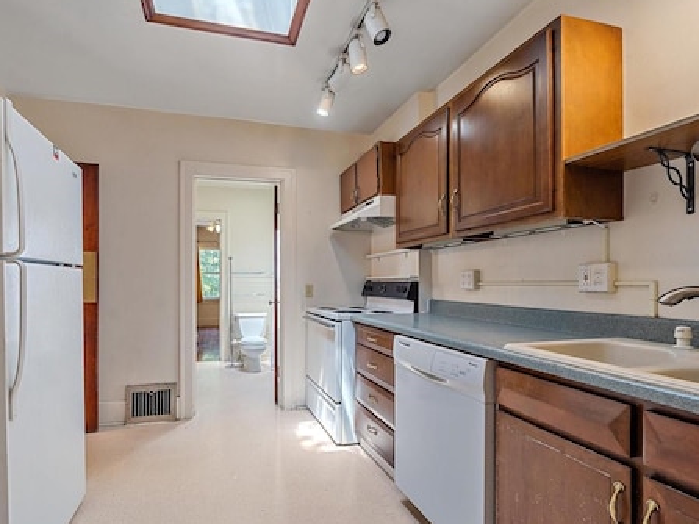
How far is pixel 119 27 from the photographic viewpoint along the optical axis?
2096 millimetres

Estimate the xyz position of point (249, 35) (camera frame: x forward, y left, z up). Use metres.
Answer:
(2.25, 0.58, 1.26)

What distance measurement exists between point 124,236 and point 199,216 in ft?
8.04

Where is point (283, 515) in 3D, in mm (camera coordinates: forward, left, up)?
(1812, 325, -1228)

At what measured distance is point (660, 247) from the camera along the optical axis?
5.08 ft

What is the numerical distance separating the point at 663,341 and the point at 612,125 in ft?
2.64

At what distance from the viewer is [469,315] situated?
2.44 meters

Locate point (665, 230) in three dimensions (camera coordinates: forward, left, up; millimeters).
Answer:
(1537, -1070, 99)

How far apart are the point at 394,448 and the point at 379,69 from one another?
2.29 m

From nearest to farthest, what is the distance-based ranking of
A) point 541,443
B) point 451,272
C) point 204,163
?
point 541,443, point 451,272, point 204,163

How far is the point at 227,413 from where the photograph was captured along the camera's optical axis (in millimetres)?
3212

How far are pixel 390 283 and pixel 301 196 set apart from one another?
1.12 meters

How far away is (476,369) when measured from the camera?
1459mm

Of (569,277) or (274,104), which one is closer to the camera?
(569,277)

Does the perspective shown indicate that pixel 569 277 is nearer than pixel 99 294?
Yes

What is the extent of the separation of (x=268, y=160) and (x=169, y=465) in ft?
8.11

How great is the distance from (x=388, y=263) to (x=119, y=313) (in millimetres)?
2202

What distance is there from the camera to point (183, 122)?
319 cm

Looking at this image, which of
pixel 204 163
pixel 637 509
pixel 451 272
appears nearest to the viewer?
pixel 637 509

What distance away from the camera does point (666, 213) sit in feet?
5.04

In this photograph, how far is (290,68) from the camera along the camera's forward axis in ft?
8.49

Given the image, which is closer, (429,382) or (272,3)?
(429,382)

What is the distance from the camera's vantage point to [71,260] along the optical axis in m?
1.70
